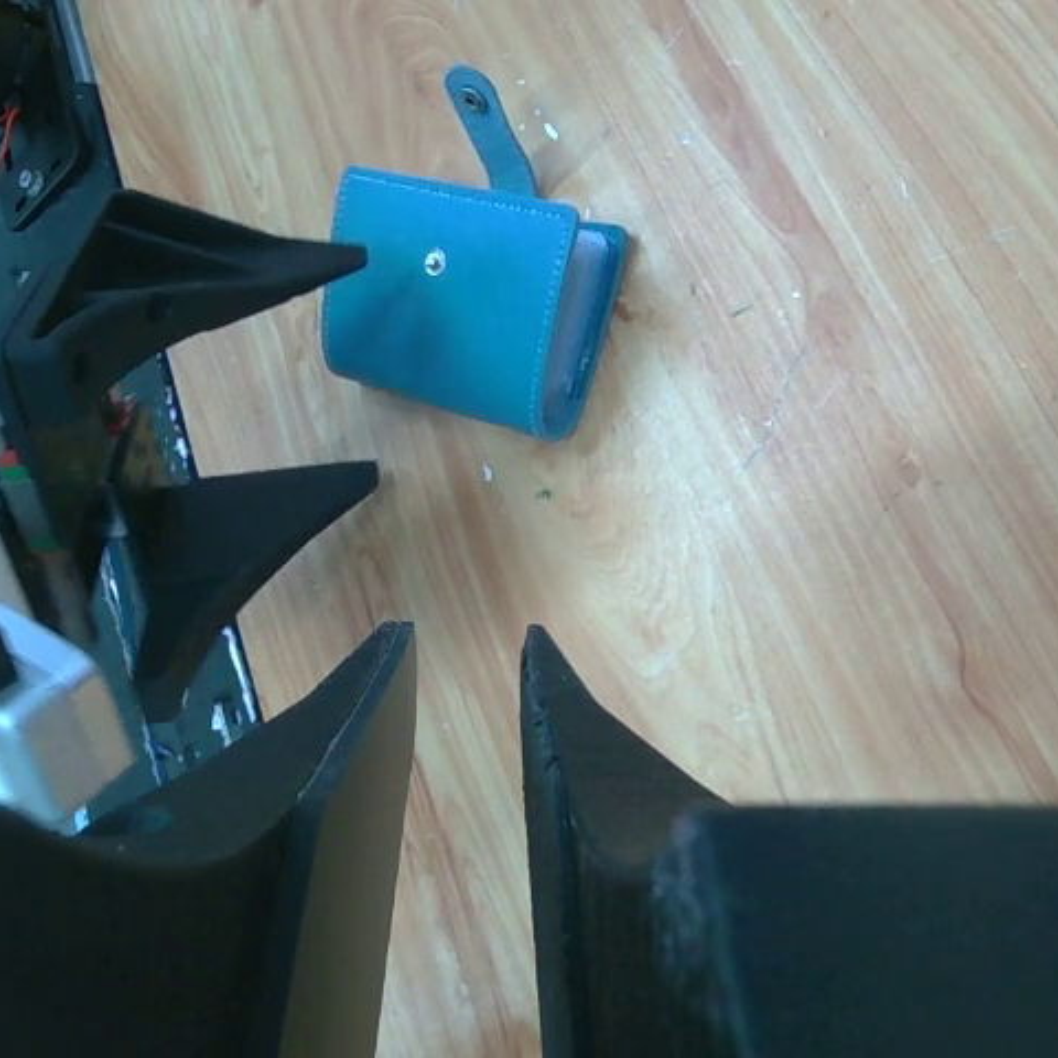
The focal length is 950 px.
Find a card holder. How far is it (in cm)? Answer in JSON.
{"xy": [470, 314], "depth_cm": 30.9}
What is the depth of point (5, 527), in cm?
24.1
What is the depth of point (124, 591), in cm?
31.0
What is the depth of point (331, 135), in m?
0.405
